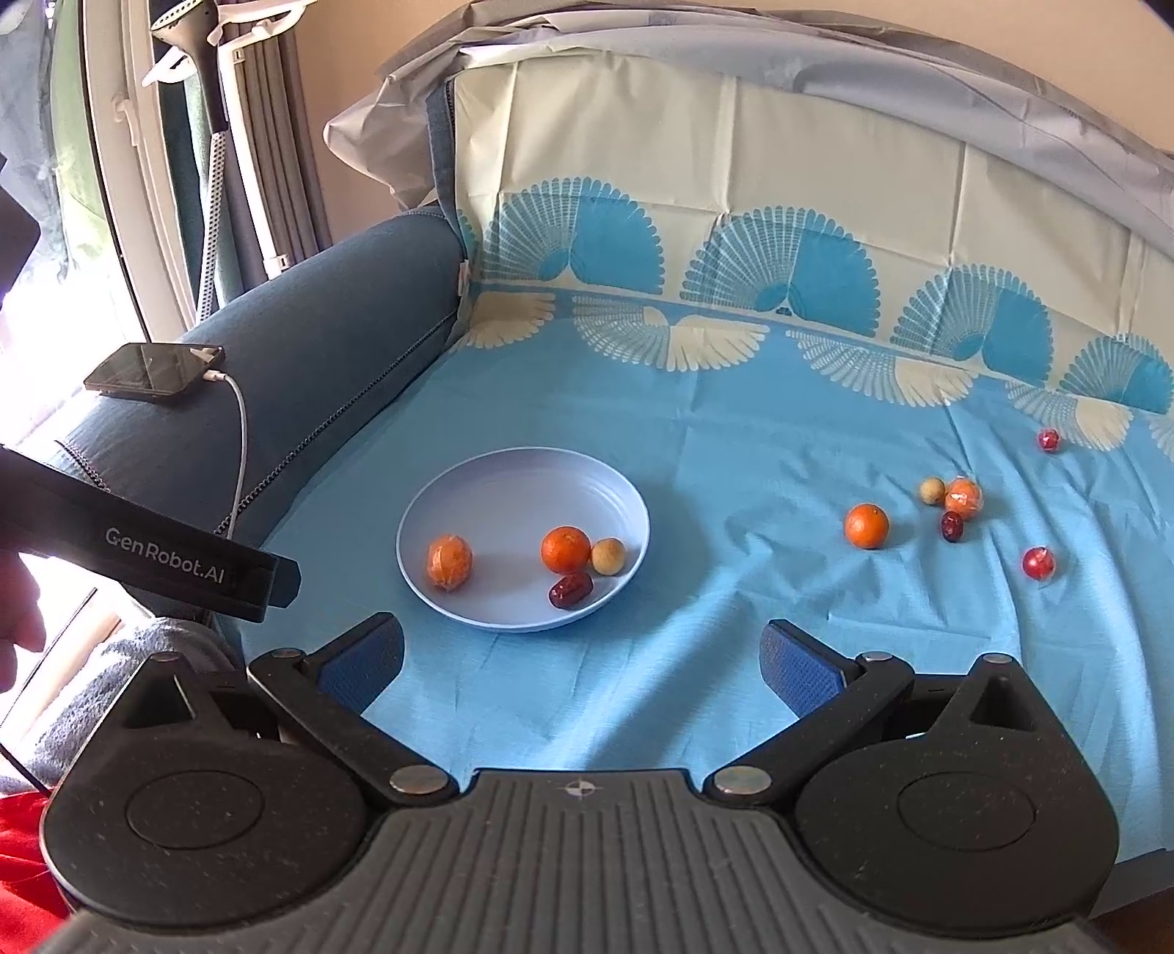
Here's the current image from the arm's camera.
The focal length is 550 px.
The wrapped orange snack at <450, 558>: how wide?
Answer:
Approximately 3.3 centimeters
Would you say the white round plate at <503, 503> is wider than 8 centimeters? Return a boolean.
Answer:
True
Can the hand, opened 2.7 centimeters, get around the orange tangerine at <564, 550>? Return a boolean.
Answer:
False
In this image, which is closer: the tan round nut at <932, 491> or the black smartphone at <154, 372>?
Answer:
The black smartphone
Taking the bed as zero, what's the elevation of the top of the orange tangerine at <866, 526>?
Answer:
Approximately 2.4 centimeters
